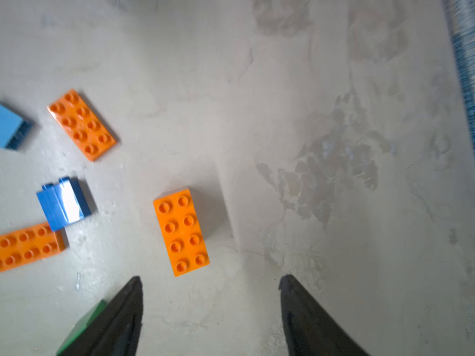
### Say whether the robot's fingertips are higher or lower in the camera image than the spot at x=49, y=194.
lower

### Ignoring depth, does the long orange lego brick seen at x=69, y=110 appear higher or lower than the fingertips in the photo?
higher

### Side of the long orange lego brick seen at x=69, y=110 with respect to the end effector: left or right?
left

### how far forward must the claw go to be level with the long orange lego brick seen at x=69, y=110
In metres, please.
about 0.145 meters

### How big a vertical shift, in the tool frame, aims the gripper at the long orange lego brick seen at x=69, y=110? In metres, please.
up: 0.053 meters

